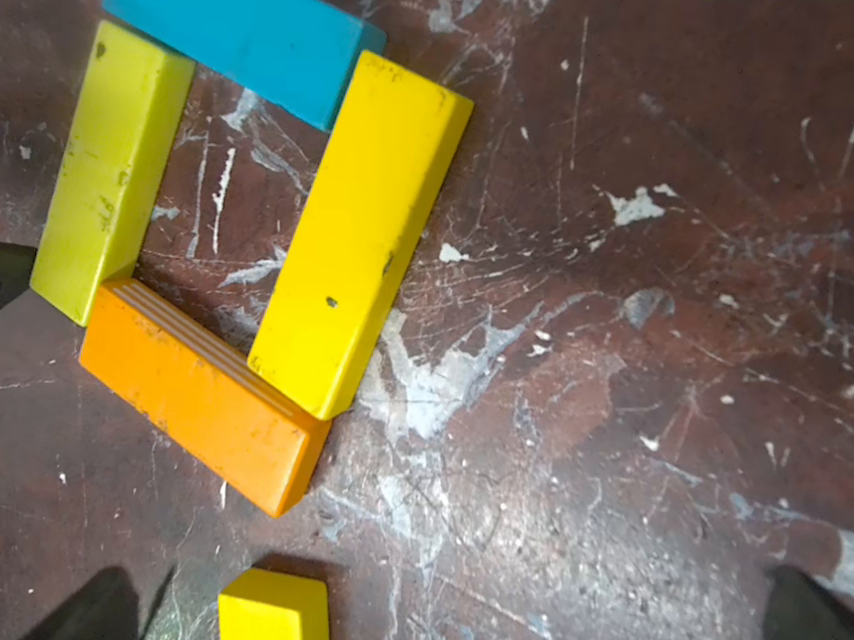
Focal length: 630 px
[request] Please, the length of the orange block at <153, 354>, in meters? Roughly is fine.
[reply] 0.09 m
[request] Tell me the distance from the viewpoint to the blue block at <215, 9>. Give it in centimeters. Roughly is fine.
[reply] 18 cm
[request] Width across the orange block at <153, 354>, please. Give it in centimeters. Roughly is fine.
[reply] 3 cm
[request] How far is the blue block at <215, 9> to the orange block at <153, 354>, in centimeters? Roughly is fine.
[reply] 10 cm
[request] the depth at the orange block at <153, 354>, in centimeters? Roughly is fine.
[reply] 20 cm
